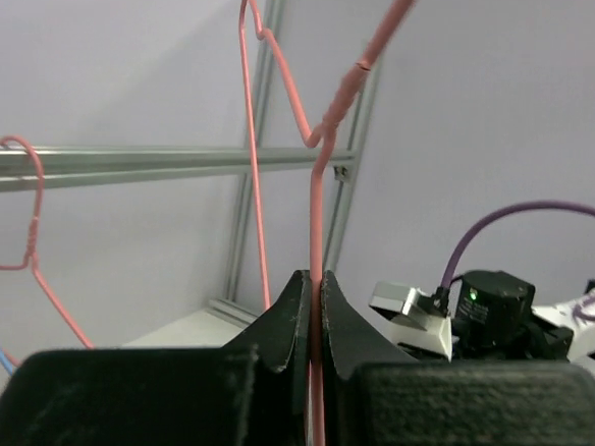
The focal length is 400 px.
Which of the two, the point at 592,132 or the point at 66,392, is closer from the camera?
the point at 66,392

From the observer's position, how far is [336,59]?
904 millimetres

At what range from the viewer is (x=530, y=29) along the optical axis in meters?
0.742

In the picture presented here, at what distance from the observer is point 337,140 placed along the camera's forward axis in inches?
35.88

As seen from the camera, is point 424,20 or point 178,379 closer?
point 178,379

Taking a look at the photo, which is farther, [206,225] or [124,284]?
[206,225]

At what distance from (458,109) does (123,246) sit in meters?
0.749

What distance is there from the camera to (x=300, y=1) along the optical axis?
3.053ft

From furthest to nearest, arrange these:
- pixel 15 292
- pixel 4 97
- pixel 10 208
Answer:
pixel 15 292, pixel 10 208, pixel 4 97

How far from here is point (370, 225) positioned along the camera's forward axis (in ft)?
3.061

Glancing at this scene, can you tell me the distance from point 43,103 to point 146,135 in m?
0.194

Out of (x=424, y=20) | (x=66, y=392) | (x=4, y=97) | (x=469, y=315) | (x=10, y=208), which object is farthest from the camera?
(x=424, y=20)

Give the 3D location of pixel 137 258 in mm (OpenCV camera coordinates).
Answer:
(-345, 76, 864)

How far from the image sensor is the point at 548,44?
731 millimetres

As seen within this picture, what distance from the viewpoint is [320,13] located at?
0.909 metres

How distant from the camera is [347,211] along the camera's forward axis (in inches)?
36.20

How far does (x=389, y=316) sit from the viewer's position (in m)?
0.334

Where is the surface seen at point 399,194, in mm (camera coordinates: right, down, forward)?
(231, -63, 892)

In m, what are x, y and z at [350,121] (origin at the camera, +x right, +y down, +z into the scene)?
(0.121, -0.228, 0.896)

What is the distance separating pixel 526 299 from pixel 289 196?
0.735 m

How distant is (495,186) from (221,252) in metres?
0.712

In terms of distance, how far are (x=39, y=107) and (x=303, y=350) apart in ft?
2.231

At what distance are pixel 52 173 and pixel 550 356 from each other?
496 mm
